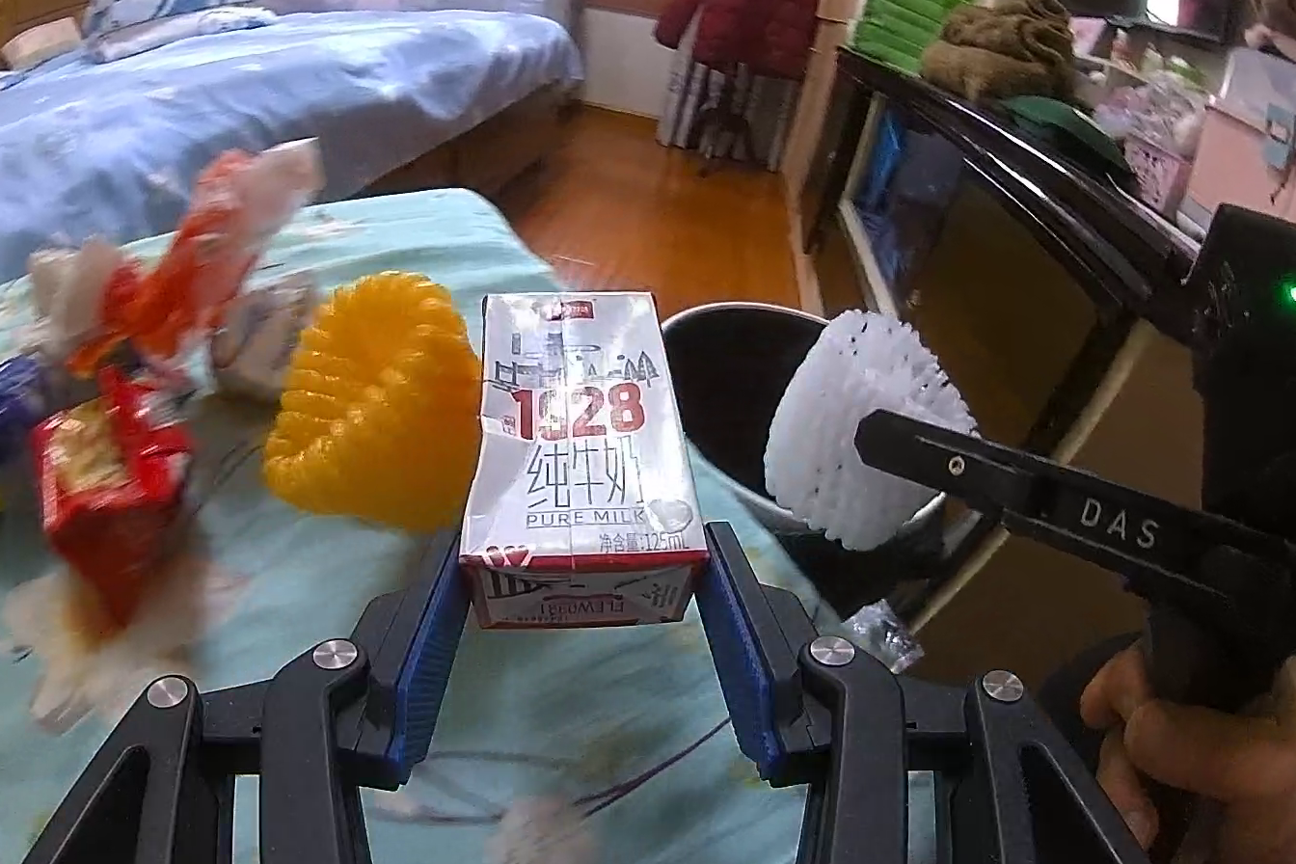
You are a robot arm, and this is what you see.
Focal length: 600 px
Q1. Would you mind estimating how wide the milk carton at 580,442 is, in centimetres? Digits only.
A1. 4.2

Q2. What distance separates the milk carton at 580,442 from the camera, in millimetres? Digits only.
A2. 122

